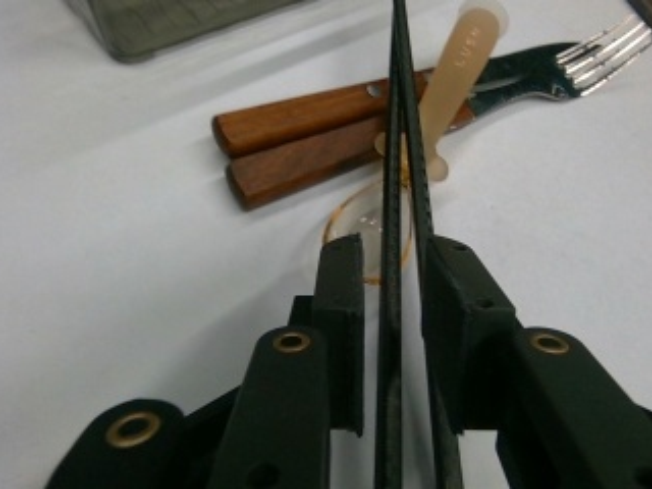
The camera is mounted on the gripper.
**Question:** Let me know the depth of the fork at (573, 56).
**Answer:** 209 millimetres

**Question:** Please identify which of the spot at (347, 96) and the spot at (94, 229) is nearest the camera.
**Answer:** the spot at (94, 229)

**Question:** The spot at (143, 320) and the spot at (538, 129): which is further from the camera?
**Answer:** the spot at (538, 129)

**Question:** Say the depth of the pale plastic spoon at (461, 64).
**Answer:** 161 millimetres

